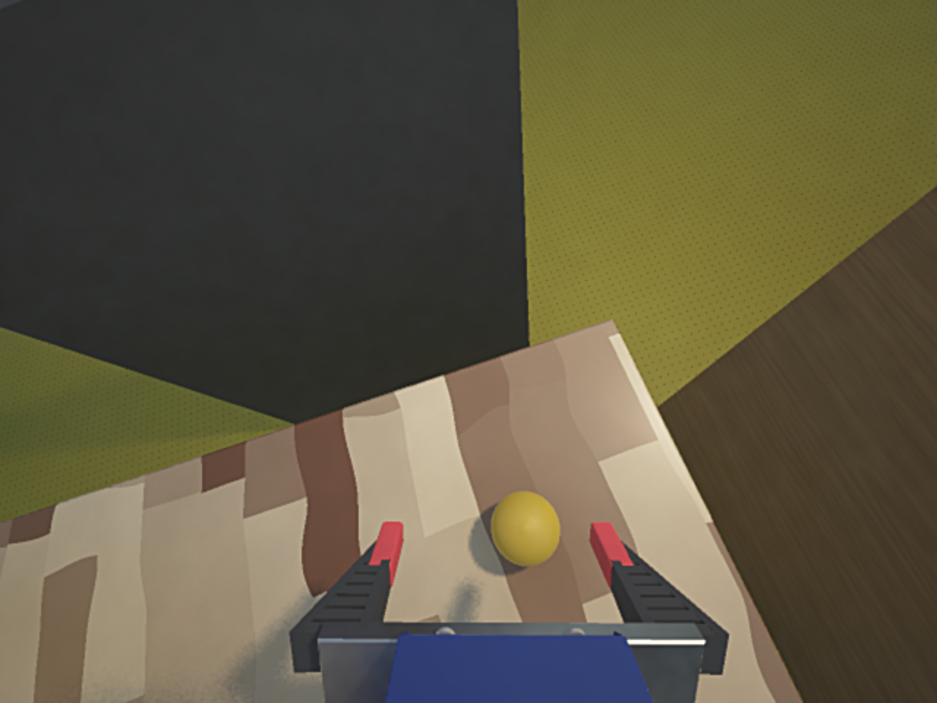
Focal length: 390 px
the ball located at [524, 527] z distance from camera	22.5 cm.
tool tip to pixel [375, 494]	15.5 cm.
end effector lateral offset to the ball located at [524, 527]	2.1 cm to the right.
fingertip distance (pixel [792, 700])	20.9 cm.
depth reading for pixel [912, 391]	34.6 cm.
